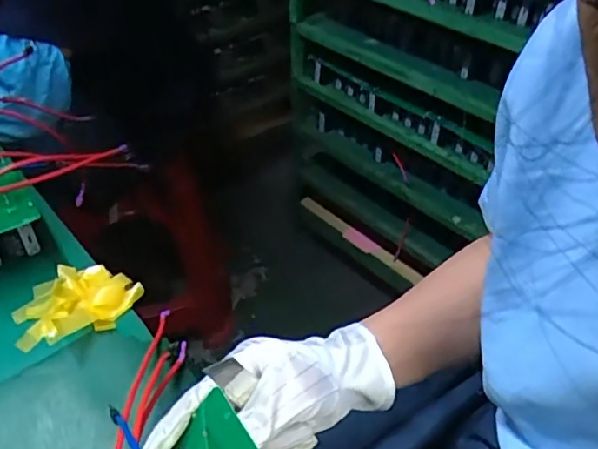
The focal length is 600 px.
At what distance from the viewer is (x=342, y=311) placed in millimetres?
1388

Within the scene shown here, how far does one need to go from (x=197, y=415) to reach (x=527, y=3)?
2.759 feet

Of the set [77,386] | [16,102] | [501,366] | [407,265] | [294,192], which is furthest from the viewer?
[294,192]

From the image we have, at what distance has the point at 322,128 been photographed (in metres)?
1.384

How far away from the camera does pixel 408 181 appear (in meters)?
1.194

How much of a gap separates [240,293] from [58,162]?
925 millimetres

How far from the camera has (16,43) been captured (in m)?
0.619

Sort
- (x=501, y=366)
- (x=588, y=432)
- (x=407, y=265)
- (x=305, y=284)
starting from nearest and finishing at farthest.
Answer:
(x=588, y=432)
(x=501, y=366)
(x=407, y=265)
(x=305, y=284)

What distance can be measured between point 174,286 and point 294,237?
360 mm

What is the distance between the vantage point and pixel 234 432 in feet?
1.018

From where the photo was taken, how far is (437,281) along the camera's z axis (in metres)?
0.472

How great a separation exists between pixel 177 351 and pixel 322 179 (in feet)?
2.932

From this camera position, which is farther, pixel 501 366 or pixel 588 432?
pixel 501 366

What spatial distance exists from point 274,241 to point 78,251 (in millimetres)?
988

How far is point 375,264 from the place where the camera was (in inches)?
54.24

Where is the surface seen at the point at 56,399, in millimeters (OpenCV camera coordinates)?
(-168, 121, 411)

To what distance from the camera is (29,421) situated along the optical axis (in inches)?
15.80

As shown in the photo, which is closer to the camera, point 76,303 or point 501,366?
point 501,366

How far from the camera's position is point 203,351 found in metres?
1.291

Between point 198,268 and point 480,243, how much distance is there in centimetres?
96.7

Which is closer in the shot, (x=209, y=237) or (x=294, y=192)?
(x=209, y=237)

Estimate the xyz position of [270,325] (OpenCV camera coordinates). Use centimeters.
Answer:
(-6.7, 23.6, 140.4)

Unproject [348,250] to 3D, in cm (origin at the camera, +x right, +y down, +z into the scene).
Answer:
(11.3, 5.9, 138.3)
